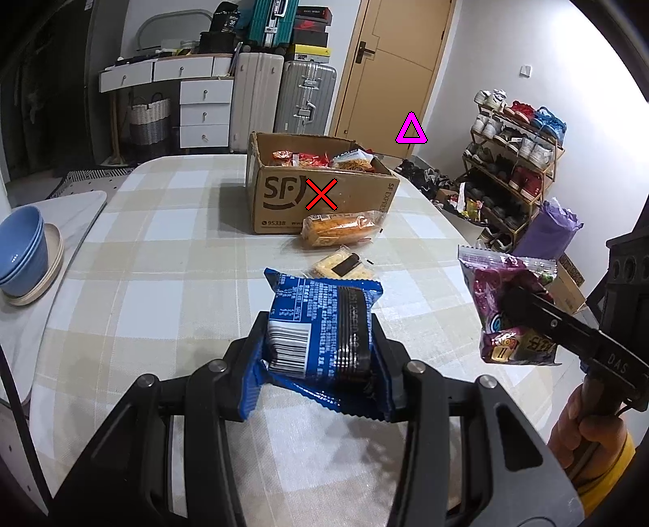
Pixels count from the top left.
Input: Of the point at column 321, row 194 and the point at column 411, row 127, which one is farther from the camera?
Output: point at column 411, row 127
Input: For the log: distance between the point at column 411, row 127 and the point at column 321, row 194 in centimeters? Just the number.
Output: 347.7
